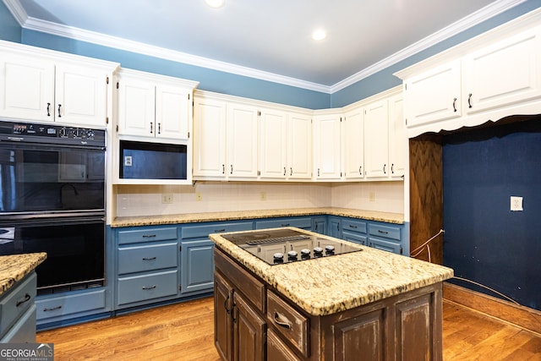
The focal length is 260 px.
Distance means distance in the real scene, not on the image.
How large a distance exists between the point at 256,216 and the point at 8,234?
218cm

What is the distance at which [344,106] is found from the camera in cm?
410

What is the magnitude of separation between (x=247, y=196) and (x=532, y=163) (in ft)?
9.81

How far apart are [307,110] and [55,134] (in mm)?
2901

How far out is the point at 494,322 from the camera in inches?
92.5

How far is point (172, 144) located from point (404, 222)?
262 centimetres

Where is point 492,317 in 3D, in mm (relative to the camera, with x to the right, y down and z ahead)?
(2072, 1278, 2426)

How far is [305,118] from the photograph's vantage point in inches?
148

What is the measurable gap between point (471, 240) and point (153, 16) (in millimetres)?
3884

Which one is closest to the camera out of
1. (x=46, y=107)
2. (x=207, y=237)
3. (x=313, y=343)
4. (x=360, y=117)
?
(x=313, y=343)

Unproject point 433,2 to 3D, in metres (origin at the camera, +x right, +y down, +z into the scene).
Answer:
(1.44, -1.58, 2.30)

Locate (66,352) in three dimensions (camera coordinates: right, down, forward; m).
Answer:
(-1.52, 1.28, 1.94)

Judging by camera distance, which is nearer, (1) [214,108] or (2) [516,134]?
(2) [516,134]

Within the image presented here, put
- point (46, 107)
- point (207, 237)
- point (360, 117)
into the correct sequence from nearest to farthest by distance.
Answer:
point (46, 107) < point (207, 237) < point (360, 117)

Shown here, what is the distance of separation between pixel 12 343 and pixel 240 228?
80.9 inches

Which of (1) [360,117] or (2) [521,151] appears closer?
(2) [521,151]

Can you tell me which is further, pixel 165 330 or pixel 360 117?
pixel 360 117

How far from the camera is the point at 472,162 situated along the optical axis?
263 centimetres

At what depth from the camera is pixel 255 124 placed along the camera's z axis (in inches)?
134

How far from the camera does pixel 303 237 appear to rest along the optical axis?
180 centimetres

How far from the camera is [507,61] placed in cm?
195

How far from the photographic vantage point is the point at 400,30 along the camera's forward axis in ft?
9.02

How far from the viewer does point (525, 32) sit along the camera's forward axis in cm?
186
